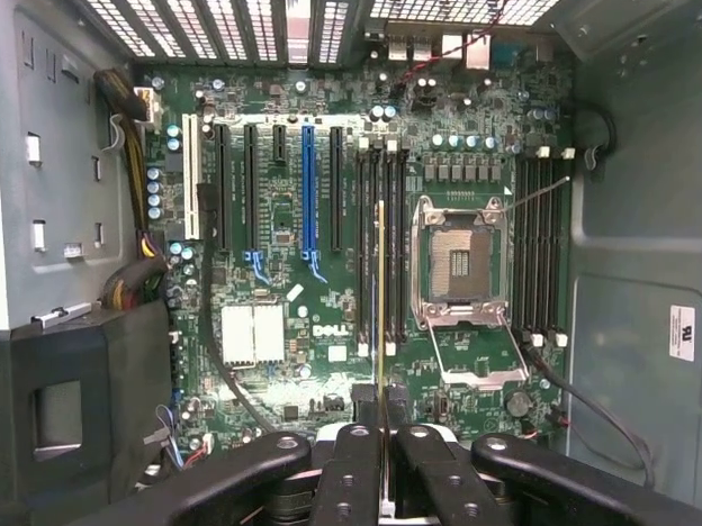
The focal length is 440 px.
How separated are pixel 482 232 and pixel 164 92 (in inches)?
9.98

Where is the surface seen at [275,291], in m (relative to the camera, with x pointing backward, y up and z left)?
(-0.329, -0.021, 0.056)

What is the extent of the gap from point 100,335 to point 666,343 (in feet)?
1.019

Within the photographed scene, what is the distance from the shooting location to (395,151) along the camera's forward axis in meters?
0.315

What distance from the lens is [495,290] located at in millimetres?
346

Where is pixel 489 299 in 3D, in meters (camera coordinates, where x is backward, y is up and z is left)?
(-0.345, -0.029, -0.108)

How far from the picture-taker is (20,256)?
184 mm

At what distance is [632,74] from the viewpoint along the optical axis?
285 mm

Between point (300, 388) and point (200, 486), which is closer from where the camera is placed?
point (200, 486)

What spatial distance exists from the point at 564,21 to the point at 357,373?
27.7cm

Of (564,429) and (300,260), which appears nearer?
(300,260)

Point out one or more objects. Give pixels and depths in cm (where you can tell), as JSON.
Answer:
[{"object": "empty processor socket", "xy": [456, 263], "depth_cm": 34.1}, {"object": "ram", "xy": [380, 283]}]

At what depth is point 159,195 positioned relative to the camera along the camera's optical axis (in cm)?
31.3

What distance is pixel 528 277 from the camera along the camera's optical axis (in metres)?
0.346

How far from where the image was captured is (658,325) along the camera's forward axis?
10.48 inches

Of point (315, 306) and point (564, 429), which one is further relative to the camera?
point (564, 429)

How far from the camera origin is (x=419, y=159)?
33.4cm

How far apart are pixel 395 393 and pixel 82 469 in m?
0.155
